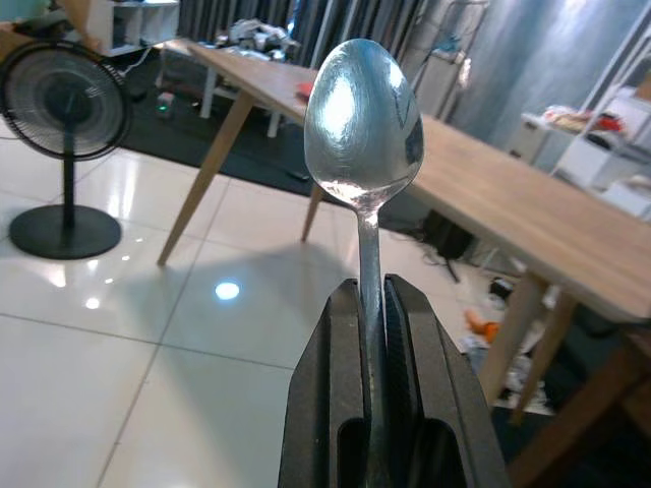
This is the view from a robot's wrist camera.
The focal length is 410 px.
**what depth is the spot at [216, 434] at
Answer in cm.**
89.1cm

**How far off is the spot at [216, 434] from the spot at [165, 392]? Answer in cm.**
15.1cm

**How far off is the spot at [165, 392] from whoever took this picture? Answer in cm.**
93.1cm

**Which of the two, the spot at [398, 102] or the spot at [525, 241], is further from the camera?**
The spot at [525, 241]

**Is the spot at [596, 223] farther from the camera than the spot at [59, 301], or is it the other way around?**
The spot at [59, 301]

